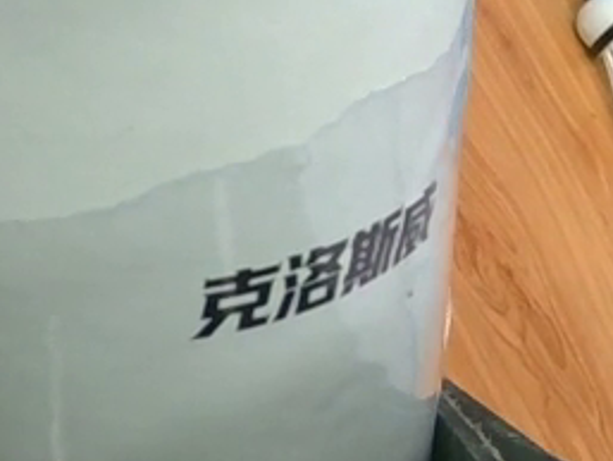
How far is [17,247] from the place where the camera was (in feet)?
0.254

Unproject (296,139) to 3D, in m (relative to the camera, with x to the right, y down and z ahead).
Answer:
(-0.001, -0.007, 0.077)

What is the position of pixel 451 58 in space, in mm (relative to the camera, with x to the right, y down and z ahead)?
(12, -14, 89)

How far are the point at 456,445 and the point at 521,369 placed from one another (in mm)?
345

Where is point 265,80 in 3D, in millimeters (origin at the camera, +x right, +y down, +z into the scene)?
(-3, -11, 73)

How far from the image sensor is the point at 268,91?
7.4 cm

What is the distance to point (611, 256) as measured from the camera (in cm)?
49.4

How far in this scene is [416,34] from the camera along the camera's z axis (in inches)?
3.19

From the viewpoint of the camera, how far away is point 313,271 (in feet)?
0.275

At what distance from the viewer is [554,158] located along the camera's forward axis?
490 mm

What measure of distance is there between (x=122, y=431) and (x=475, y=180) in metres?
0.389

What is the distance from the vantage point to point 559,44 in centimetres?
51.1

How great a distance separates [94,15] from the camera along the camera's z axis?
6.7 cm

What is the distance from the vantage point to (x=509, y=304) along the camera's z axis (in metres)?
0.454
